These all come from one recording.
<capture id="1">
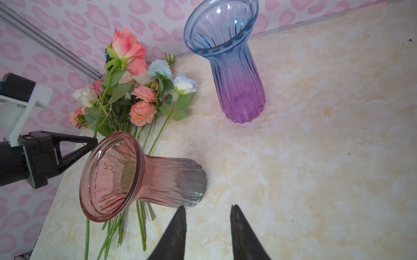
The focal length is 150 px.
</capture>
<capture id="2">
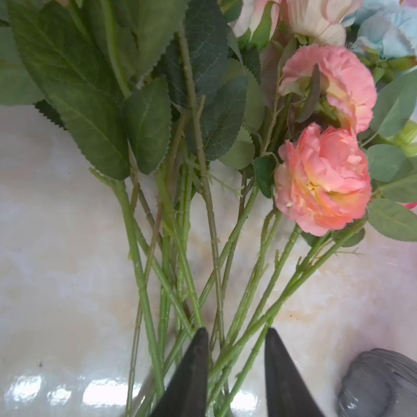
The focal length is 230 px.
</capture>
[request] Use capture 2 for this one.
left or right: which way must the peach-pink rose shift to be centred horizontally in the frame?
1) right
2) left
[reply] 2)
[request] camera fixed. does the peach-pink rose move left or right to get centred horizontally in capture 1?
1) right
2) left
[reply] 1)
